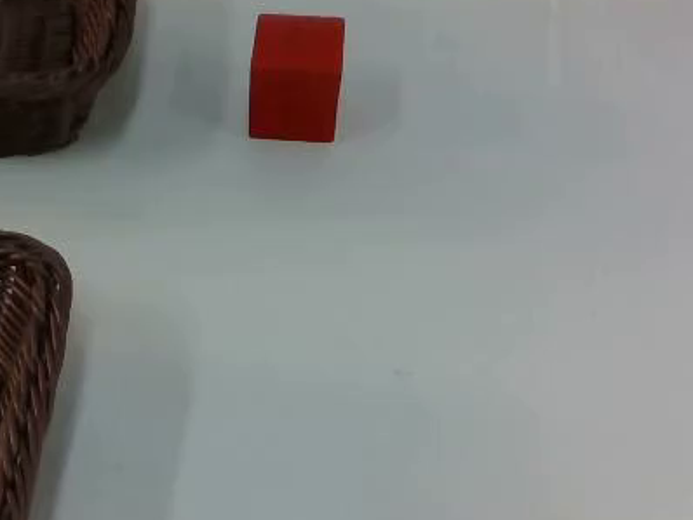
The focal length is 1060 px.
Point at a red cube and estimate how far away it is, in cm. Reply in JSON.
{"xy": [298, 73], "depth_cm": 56.3}
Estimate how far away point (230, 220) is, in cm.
55.9
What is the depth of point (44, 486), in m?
0.456
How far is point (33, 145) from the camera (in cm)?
58.6
